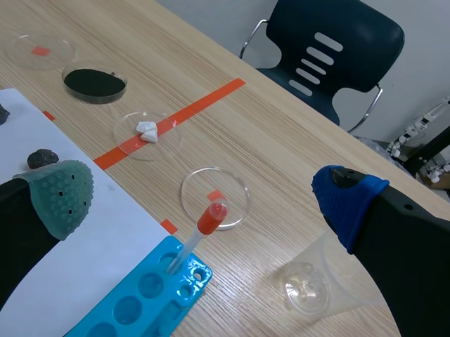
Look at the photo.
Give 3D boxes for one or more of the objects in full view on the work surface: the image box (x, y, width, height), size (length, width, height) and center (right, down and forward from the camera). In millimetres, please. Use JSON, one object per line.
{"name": "clear petri dish", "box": [283, 262, 46, 54], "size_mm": [55, 21, 58], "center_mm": [84, 125, 286]}

